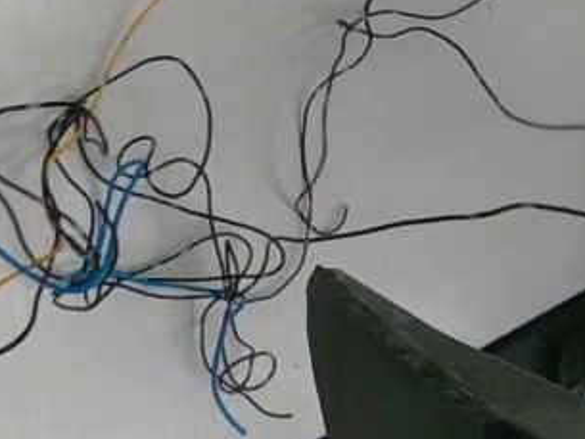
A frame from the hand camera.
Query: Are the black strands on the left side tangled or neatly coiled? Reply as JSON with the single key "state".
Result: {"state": "tangled"}
Query: Of point (421, 123) and point (8, 56), which lies nearer to the camera? Reply in plain English.
Result: Closer: point (8, 56)
Query: How far does the knot at (91, 221) lie from the point of view of this shot? (in m) Reply in plain English.
Result: Estimated at 0.284 metres.
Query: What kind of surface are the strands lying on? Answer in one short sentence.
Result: They are lying on a plain, pale grey-white surface.
Query: What is the Euclidean distance between point (428, 142) and the knot at (91, 221)? (in m) Reply in plain English.
Result: approx 0.165 metres
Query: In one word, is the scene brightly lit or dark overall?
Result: Bright
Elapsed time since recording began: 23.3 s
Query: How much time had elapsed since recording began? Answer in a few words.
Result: 23.3 seconds
